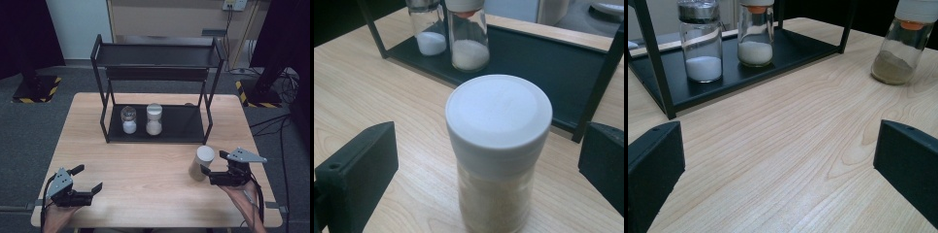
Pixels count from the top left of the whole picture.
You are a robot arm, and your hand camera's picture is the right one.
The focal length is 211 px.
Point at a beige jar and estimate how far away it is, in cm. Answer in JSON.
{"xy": [904, 47], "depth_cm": 34.8}
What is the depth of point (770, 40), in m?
0.399
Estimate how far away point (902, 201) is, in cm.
19.8
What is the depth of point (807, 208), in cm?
19.0
